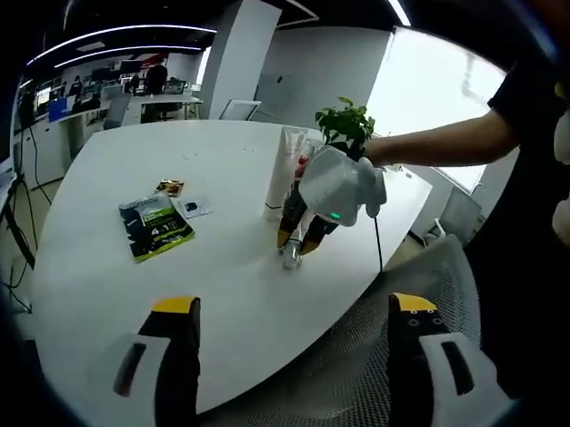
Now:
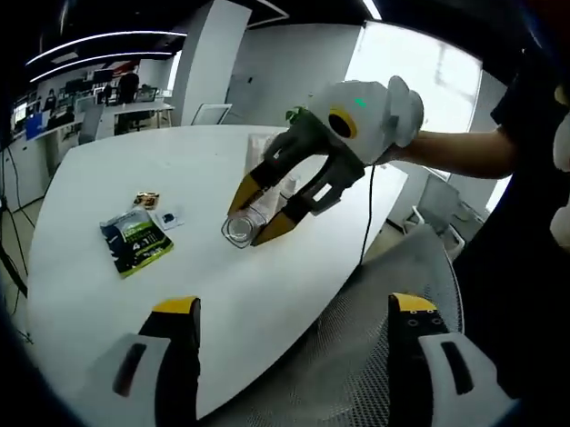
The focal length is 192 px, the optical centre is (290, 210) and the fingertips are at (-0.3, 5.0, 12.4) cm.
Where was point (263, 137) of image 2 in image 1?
[296, 132]
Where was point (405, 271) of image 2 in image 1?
[426, 279]
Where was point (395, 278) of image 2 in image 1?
[415, 286]
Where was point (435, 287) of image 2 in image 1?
[458, 296]
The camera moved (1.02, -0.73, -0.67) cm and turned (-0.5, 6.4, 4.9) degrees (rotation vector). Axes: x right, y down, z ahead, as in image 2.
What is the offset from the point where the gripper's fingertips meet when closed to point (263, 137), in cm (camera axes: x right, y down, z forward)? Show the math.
Match in image 1: (296, 132)
Lens distortion: small
Without the rotation = (296, 132) rotated by (0.5, -6.4, -4.9) degrees = (268, 130)
Shift in y = 130 - 137 = -7 px, too small to triangulate
Depth by eye ≈ 31.3 cm
Right of the camera ≈ -4.7 cm
Down from the camera ≈ -12.6 cm
From the fingertips = (right, down, depth) - fingertips = (-4.7, -12.6, 31.3) - (-0.3, 5.0, 12.4) = (-4.4, -17.6, 18.9) cm
Between the fingers? no
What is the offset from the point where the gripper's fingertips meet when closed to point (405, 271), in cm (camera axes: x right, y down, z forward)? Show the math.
Match in image 1: (426, 279)
Lens distortion: too large to triangulate
Depth by eye ≈ 25.8 cm
Right of the camera ≈ 18.4 cm
Down from the camera ≈ 9.7 cm
From the fingertips = (right, down, depth) - fingertips = (18.4, 9.7, 25.8) - (-0.3, 5.0, 12.4) = (18.7, 4.7, 13.4) cm
Between the fingers? no
